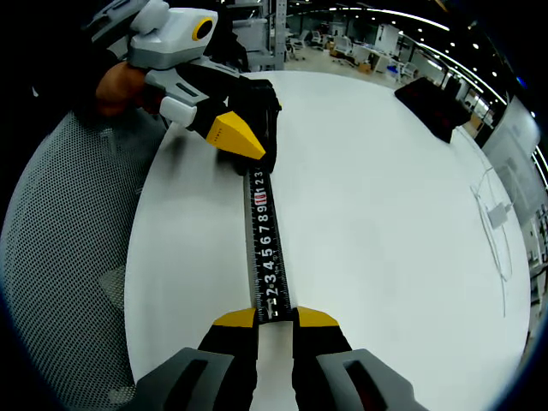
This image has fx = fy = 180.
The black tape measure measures 19 mm across.
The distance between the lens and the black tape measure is 109 mm.
